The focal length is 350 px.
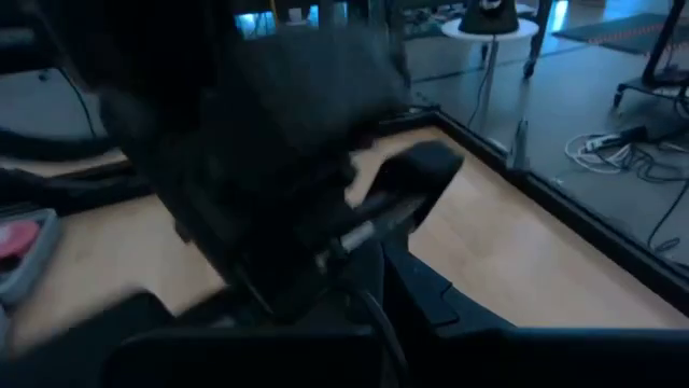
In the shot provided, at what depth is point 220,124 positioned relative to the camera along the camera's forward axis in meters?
0.104

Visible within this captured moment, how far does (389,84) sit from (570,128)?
227.1 cm

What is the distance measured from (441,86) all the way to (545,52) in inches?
49.91

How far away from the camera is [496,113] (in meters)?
2.181

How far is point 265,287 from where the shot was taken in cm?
10.8

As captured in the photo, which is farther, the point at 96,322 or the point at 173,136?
the point at 173,136

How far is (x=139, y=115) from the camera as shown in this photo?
12.4 centimetres

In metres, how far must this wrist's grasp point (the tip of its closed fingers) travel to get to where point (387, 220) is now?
0.031

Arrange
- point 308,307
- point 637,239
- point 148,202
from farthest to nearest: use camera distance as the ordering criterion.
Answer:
point 148,202
point 637,239
point 308,307

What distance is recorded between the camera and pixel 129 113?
0.125 meters

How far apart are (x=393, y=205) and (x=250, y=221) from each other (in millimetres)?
64

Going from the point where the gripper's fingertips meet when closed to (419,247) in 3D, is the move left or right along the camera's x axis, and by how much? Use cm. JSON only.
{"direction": "right", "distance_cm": 5.8}

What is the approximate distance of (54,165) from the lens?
0.488m

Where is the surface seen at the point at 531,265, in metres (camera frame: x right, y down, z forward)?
(0.163, 0.062, 0.310)

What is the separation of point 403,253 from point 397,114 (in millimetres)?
42

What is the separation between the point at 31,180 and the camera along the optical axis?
1.253ft

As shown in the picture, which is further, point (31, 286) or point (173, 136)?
point (31, 286)

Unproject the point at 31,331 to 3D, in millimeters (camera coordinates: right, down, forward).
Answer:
(-263, 112, 288)

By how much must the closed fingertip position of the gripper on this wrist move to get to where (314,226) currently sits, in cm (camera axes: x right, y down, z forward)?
(-2.2, -0.8, 1.3)

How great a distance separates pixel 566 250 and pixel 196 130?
334mm

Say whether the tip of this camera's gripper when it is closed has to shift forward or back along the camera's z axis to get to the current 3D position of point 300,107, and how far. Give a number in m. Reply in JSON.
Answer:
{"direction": "back", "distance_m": 0.019}

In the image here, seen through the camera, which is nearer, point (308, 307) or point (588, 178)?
point (308, 307)

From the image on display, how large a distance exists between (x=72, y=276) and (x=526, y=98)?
2.569 m

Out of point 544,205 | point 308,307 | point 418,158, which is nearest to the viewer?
point 308,307

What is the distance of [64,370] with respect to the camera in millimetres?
75

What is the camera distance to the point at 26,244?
33.8cm

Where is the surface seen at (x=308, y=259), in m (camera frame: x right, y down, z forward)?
(-0.013, 0.021, 0.118)
